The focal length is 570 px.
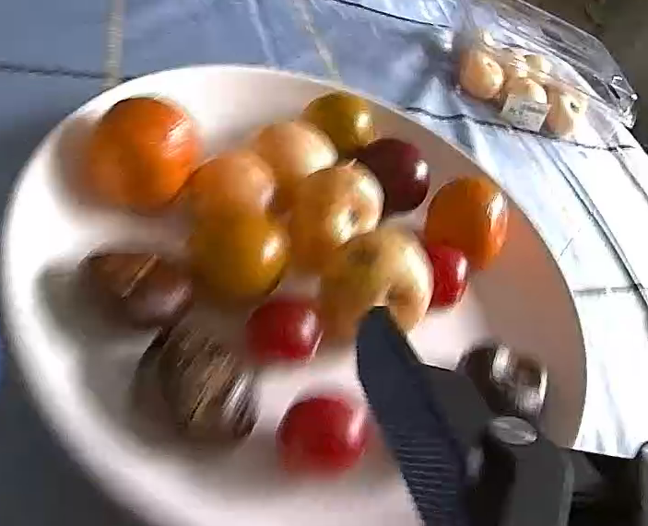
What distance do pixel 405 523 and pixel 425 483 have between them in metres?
0.111

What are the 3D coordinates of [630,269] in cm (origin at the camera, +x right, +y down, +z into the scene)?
(22.9, 1.4, 37.7)

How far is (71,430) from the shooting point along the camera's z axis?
0.140m

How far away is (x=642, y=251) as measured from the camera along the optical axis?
0.402 meters

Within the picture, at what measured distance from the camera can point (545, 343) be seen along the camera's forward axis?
257mm

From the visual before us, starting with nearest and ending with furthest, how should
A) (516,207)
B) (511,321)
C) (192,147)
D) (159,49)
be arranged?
(192,147) → (511,321) → (516,207) → (159,49)

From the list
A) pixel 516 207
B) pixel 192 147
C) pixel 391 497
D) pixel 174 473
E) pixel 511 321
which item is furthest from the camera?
pixel 516 207

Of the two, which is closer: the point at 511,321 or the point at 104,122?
the point at 104,122

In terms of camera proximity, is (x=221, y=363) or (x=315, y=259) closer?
(x=221, y=363)

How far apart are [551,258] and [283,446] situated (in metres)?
0.176

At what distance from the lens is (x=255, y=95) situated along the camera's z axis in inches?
11.43

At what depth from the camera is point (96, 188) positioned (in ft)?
0.713

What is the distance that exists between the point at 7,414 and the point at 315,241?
13.6cm

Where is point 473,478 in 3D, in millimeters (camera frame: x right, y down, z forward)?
(24, 33, 80)

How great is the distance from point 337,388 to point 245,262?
63 mm

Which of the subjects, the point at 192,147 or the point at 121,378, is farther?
the point at 192,147

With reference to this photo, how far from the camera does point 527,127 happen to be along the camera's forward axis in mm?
451

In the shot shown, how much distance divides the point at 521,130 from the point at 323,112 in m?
0.241

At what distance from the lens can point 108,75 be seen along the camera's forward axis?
299mm

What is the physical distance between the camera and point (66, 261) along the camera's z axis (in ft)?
0.638

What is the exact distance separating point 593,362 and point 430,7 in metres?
0.412

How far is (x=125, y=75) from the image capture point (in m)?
0.305

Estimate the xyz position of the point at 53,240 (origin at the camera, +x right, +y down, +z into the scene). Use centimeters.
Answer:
(-9.8, -0.6, 19.0)
